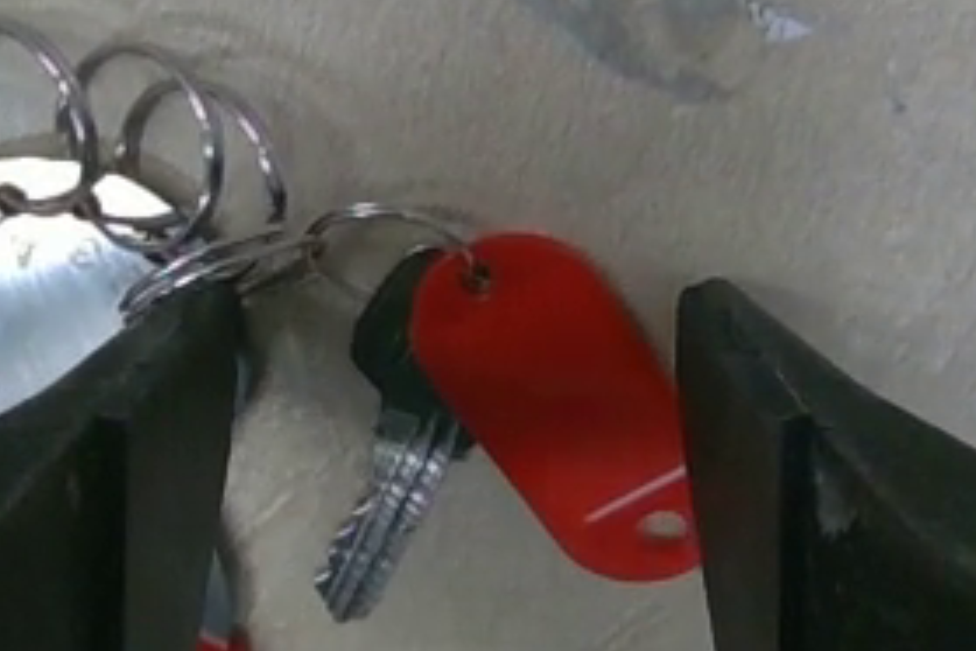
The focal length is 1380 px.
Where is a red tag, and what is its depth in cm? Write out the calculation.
Location: (529, 348)
Edge pixels: (502, 464), (651, 347)
Span in the image = sqrt((651 - 502)^2 + (464 - 347)^2) = 189 px
Physical span: about 2.1 cm
Depth = focal length * physical span / span in the image = 1380 * 2.1 / 189 = 15.3 cm
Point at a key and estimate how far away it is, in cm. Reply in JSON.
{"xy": [421, 442], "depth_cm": 15.9}
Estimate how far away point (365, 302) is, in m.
0.16
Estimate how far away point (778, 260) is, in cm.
15.0
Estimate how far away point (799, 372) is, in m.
0.11
